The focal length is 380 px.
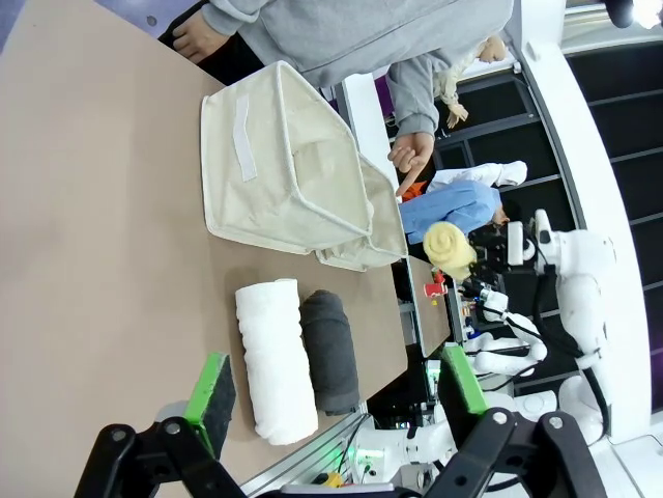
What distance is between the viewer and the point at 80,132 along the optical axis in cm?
30.4

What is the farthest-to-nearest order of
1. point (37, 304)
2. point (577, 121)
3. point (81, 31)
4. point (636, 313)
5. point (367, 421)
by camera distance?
point (577, 121) > point (636, 313) > point (367, 421) > point (81, 31) > point (37, 304)

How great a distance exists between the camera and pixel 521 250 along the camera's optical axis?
61.4cm

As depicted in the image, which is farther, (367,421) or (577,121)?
(577,121)

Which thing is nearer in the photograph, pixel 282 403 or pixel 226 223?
pixel 282 403

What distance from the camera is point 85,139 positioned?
31.0cm

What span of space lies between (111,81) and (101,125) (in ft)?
0.208

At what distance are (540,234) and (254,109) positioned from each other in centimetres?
54.7

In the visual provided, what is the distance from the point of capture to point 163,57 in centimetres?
43.4

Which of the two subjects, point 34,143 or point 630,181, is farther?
point 630,181

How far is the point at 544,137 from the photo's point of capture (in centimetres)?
393.9

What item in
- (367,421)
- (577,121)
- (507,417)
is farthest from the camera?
(577,121)

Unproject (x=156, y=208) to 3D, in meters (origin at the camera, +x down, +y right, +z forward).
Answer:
(-0.053, -0.198, 0.393)

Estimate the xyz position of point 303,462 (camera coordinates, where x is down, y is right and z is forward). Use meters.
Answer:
(0.339, -0.046, 0.550)

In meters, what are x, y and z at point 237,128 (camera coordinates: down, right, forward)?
(-0.165, -0.121, 0.461)

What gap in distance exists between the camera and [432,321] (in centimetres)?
244.9

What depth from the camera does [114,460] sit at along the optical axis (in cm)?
8.0

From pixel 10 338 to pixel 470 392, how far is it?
0.310 meters

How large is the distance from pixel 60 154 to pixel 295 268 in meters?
0.440

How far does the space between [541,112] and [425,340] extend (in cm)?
350.4

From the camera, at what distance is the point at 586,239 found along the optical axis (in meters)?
0.611

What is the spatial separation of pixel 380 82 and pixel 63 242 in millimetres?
2361

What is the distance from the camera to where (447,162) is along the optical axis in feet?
14.480
